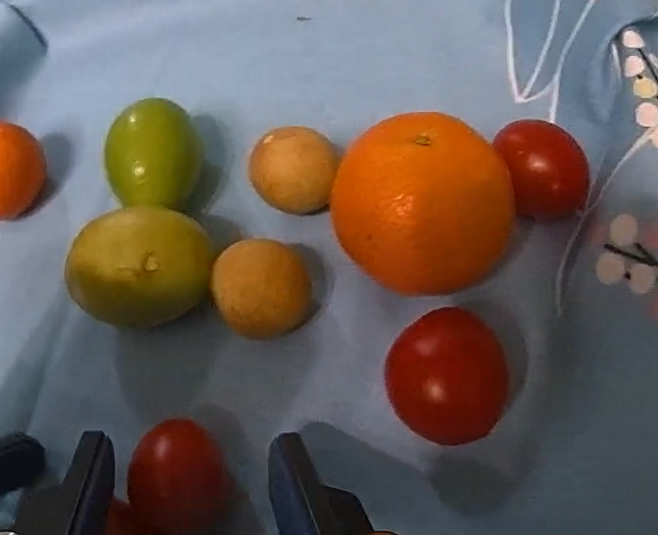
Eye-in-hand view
* **point (294,286) depth beyond point (460,435) (m):** 0.022
* **larger camera distance point (313,135) or point (219,516):** point (313,135)
* **camera range to point (208,399) (m):** 0.136
* **point (527,304)-point (61,333) closer to camera:** point (527,304)
